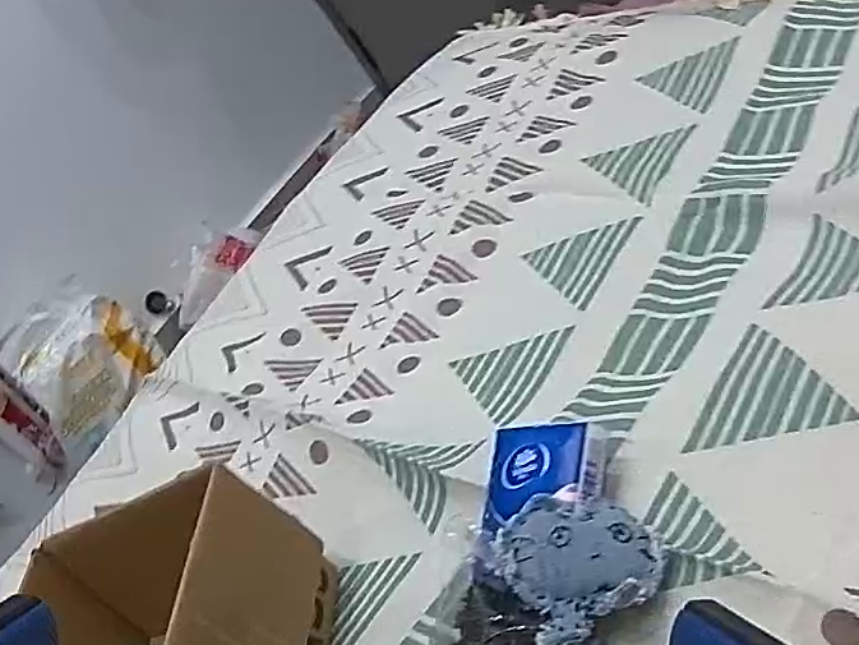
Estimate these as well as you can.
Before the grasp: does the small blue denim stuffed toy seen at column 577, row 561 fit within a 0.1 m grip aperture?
Yes
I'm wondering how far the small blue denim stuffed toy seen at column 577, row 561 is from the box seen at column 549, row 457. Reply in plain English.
roughly 0.06 m
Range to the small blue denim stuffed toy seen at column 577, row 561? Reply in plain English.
It's roughly 0.35 m from the lens.
